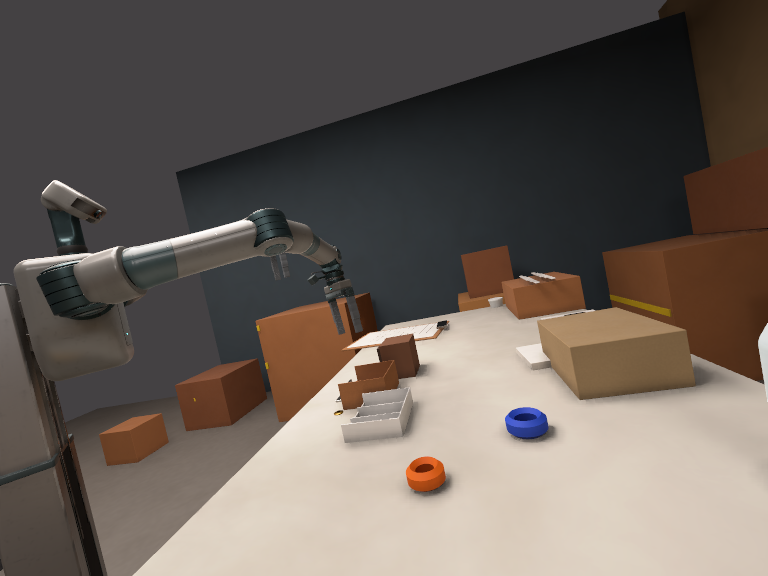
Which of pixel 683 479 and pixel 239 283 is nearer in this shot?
pixel 683 479

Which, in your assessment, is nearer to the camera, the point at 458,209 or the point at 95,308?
the point at 95,308

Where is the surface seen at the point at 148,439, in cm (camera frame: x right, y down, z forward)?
(-218.2, 140.4, 331.3)

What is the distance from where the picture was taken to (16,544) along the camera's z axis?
2.614ft

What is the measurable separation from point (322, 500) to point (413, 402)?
46.9 centimetres

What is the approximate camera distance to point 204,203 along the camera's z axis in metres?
4.538

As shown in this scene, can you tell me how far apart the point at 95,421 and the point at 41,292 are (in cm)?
556.3

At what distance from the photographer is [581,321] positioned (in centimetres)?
112.9

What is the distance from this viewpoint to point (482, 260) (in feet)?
10.359

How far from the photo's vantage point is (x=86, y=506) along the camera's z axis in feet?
3.300

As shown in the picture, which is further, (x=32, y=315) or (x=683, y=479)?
(x=32, y=315)

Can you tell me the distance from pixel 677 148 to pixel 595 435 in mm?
3997

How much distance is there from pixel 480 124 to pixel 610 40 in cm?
140.5

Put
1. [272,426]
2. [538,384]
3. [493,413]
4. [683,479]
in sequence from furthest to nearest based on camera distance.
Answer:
[272,426] → [538,384] → [493,413] → [683,479]

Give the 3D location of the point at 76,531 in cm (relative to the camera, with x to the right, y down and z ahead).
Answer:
(-75.9, 60.1, 88.2)

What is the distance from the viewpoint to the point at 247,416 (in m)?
3.795

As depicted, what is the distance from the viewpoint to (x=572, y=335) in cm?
99.9

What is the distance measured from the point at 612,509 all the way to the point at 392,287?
3633mm

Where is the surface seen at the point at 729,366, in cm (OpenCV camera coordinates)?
(227.2, 51.6, 235.2)

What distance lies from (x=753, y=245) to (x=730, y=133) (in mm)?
1542

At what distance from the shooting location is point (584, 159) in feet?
11.932

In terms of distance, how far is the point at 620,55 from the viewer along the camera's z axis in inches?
137.54

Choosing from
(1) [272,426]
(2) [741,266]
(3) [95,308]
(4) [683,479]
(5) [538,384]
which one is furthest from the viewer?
(1) [272,426]
